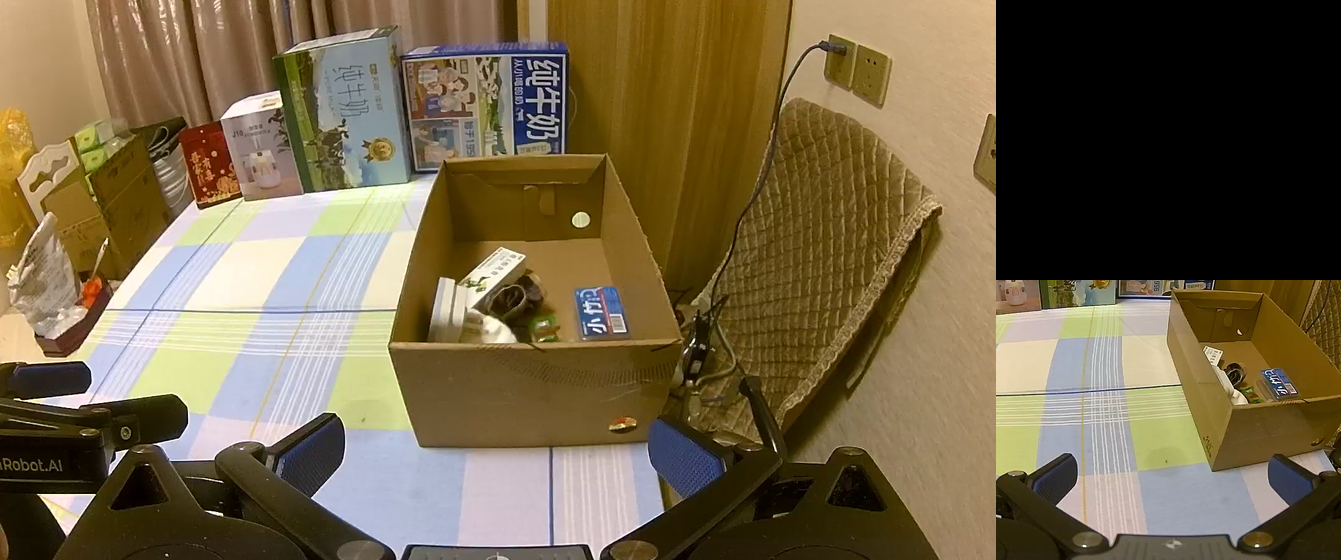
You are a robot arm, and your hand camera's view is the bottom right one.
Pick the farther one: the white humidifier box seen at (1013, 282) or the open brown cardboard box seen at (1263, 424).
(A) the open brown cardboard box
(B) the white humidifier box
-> (B) the white humidifier box
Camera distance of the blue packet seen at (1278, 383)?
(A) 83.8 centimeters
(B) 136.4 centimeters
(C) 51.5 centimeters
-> (C) 51.5 centimeters
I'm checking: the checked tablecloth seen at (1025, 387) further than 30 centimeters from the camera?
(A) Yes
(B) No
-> (A) Yes
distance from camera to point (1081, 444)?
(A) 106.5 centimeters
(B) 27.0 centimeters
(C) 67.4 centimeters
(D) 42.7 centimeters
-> (D) 42.7 centimeters
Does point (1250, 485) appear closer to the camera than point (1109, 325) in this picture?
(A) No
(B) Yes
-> (B) Yes
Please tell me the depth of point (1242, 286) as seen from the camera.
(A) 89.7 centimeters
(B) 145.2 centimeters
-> (A) 89.7 centimeters
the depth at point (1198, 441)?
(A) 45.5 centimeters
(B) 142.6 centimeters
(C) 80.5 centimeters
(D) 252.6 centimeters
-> (A) 45.5 centimeters
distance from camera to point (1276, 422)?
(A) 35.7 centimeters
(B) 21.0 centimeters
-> (A) 35.7 centimeters
